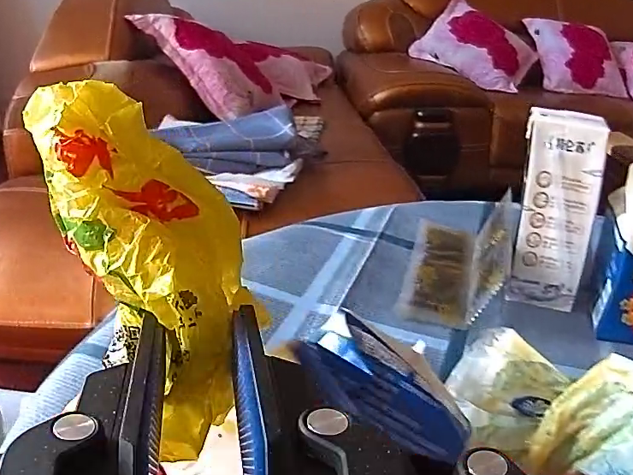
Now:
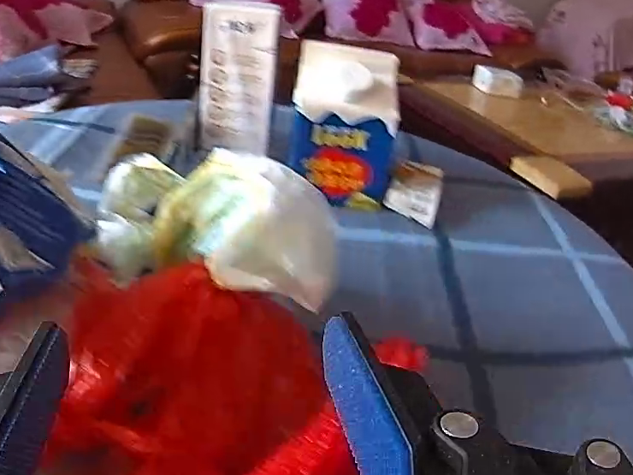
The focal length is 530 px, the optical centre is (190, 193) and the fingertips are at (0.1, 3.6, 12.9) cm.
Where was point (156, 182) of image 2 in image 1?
[532, 377]
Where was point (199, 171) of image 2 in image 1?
[591, 375]
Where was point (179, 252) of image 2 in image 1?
[555, 461]
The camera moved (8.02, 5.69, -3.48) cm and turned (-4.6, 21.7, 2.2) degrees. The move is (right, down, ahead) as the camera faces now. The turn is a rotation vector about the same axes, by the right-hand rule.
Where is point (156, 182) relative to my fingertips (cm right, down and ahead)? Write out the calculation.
Same point in image 1: (532, 377)
Lens distortion: too large to triangulate
Estimated depth: about 23.9 cm
Right of the camera = (x - centre x) * depth / focal length = (156 - 190) * 23.9 / 530 = -1.5 cm
Down from the camera = (y - centre y) * depth / focal length = (182 - 193) * 23.9 / 530 = -0.5 cm
From the fingertips = (right, down, depth) - fingertips = (-1.5, -0.5, 23.9) - (0.1, 3.6, 12.9) = (-1.6, -4.1, 11.0) cm
Would the fingertips close on that exact spot? no
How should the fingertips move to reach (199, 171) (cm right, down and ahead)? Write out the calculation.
Same point in image 1: (591, 375)
Lens distortion: too large to triangulate
Estimated depth: about 21.9 cm
Right of the camera = (x - centre x) * depth / focal length = (199 - 190) * 21.9 / 530 = 0.4 cm
Down from the camera = (y - centre y) * depth / focal length = (171 - 193) * 21.9 / 530 = -0.9 cm
From the fingertips = (right, down, depth) - fingertips = (0.4, -0.9, 21.9) - (0.1, 3.6, 12.9) = (0.3, -4.5, 9.0) cm
Would the fingertips close on that exact spot? no
